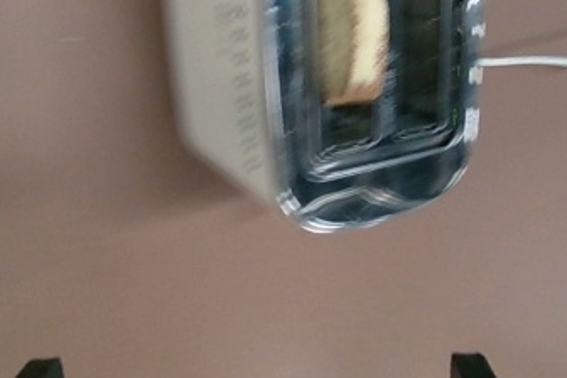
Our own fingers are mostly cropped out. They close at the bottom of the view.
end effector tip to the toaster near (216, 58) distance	28.3 centimeters
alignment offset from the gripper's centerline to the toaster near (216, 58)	left 4.2 centimeters; up 7.5 centimeters
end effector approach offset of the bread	21.3 centimeters
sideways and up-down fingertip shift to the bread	right 3.8 centimeters; up 9.1 centimeters
